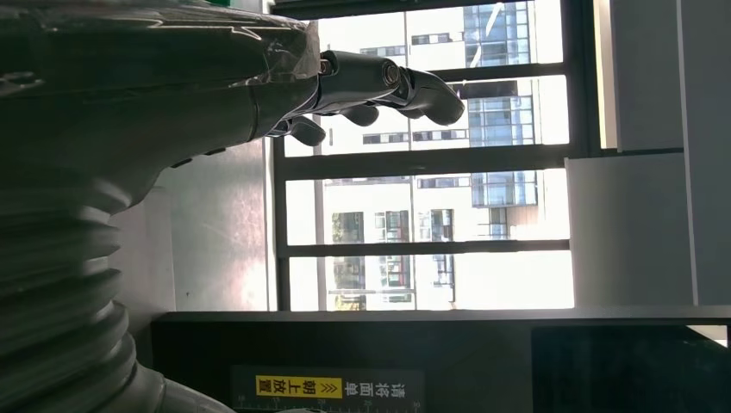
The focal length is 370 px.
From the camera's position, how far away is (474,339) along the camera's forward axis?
1.106 feet

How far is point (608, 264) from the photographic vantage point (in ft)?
5.319

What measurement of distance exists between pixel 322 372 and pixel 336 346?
0.094ft

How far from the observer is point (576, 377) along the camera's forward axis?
1.063 feet

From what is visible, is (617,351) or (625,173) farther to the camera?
(625,173)

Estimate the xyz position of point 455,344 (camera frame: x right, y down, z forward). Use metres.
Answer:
(0.082, 0.129, 0.339)

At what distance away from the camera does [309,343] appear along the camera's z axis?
356 mm

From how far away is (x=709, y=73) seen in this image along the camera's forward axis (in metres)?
1.439

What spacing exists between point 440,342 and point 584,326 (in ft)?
0.418

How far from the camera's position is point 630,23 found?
1598mm

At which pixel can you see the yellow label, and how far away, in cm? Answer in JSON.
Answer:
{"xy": [327, 389], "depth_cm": 35.2}

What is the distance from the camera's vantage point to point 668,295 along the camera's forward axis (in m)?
1.556

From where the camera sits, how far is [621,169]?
1.637 meters

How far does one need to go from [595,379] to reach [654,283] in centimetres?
163.3

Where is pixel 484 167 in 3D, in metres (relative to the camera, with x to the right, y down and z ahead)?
(0.590, -0.182, 1.855)

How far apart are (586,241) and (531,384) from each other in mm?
1567

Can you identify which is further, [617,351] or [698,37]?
[698,37]

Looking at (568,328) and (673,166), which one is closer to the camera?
(568,328)
